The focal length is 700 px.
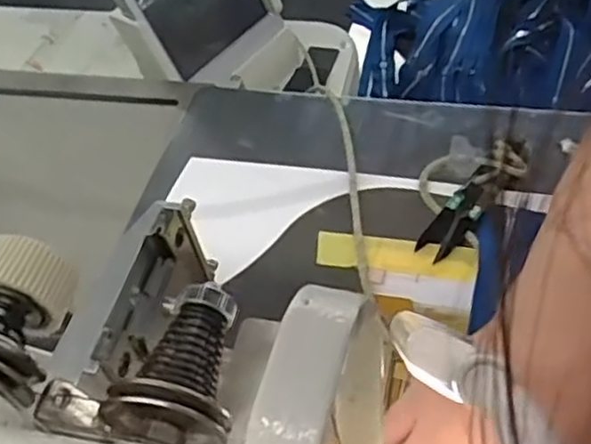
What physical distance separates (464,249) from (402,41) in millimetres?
614

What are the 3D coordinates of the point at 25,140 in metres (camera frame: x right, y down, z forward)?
(-0.204, -0.063, 0.546)

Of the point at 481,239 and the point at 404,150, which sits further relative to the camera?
the point at 404,150

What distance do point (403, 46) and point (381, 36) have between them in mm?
41

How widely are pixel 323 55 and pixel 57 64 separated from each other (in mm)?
313

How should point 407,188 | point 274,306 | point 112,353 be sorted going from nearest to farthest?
point 112,353, point 274,306, point 407,188

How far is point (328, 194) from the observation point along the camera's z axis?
47.1 cm

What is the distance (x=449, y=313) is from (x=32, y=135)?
34.5cm

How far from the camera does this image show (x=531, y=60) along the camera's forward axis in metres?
0.791

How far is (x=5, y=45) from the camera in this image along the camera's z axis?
0.851 meters

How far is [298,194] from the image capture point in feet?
1.574

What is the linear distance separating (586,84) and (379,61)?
11.78 inches

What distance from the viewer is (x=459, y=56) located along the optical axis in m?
0.808

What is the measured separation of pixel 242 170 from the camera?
1.608 ft

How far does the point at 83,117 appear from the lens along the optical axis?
54.0 cm

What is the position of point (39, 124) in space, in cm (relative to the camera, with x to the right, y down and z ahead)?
(-19.5, -7.6, 54.8)

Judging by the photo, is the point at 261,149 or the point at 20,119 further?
the point at 20,119

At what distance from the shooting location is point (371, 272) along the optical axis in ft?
1.358

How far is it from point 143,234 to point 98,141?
0.236 m

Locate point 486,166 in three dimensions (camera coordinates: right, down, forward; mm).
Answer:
(123, -35, 437)

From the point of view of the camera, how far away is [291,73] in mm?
725

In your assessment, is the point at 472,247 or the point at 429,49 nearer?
the point at 472,247

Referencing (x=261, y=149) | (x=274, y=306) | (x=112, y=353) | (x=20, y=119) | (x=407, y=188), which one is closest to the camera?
(x=112, y=353)
